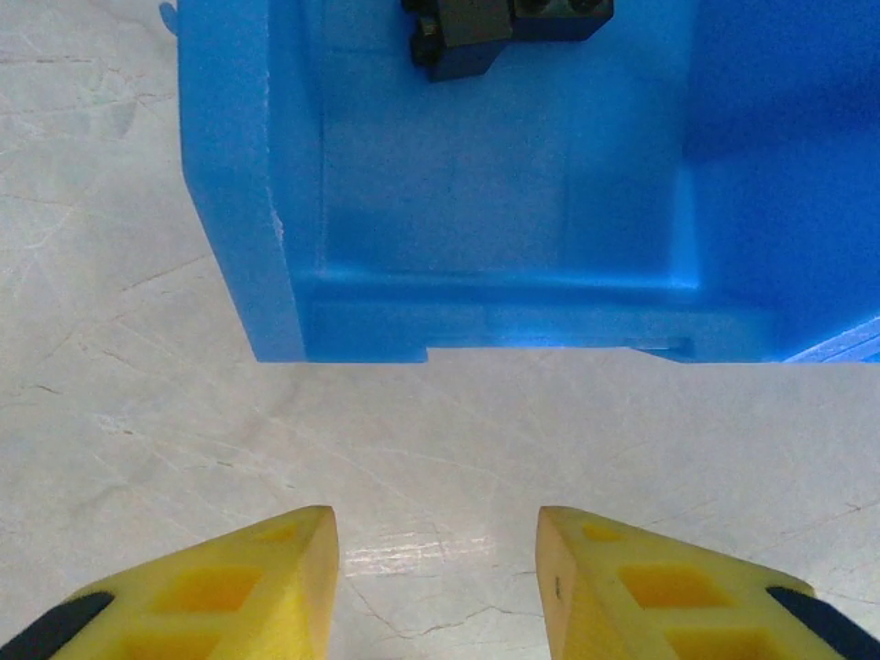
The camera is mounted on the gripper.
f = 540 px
Which horizontal and vertical shift centers the end effector on the blue tray at pixel column 261, row 206?

left by 24 mm and up by 56 mm

